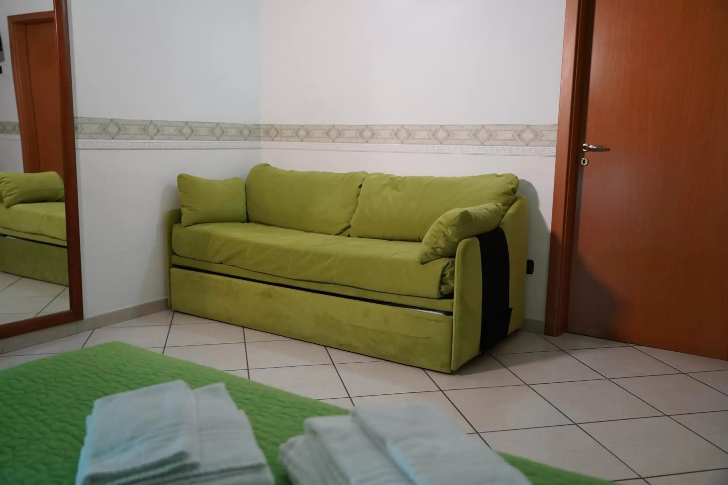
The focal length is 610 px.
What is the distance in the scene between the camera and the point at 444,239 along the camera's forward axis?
2.72m

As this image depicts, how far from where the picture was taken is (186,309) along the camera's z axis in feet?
12.1

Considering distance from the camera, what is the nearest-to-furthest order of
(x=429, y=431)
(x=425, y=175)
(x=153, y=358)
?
1. (x=429, y=431)
2. (x=153, y=358)
3. (x=425, y=175)

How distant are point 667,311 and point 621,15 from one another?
1544mm

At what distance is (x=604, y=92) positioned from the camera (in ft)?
10.6

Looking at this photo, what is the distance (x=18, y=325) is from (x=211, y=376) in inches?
82.1

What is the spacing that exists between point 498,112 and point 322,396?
74.4 inches

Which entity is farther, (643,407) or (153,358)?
(643,407)

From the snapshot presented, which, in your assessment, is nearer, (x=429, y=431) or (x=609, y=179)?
(x=429, y=431)

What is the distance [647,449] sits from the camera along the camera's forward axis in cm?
212

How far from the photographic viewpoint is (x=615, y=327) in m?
3.34

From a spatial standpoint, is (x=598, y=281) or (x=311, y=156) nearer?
(x=598, y=281)

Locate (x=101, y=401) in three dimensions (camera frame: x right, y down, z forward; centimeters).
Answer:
(-49, 30, 115)

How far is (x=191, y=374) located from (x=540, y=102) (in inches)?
100

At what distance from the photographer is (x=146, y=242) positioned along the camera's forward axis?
3670mm

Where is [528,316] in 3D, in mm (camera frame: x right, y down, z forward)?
(937, 424, 3494)

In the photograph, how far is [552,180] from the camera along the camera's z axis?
3.33m

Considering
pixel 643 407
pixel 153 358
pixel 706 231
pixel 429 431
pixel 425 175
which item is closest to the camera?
pixel 429 431

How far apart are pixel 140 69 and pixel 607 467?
123 inches

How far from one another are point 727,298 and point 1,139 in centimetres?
362

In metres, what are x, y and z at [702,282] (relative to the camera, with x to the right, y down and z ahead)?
(1.69, 0.20, 3.07)

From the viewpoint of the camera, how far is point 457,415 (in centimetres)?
238

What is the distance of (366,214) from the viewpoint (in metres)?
3.56
